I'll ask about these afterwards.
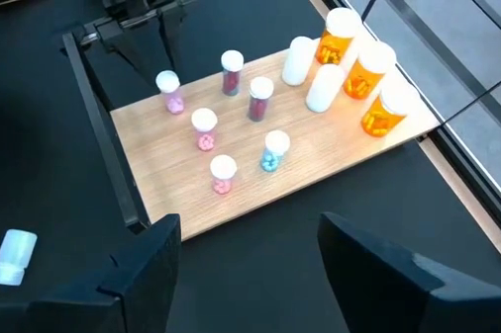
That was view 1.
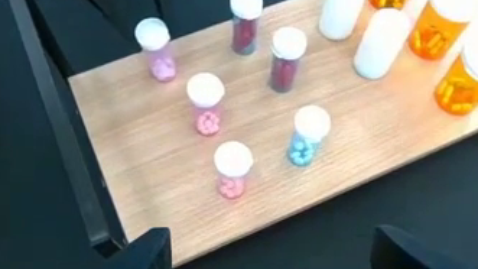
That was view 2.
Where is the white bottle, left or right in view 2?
right
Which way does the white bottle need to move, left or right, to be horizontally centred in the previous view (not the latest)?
left
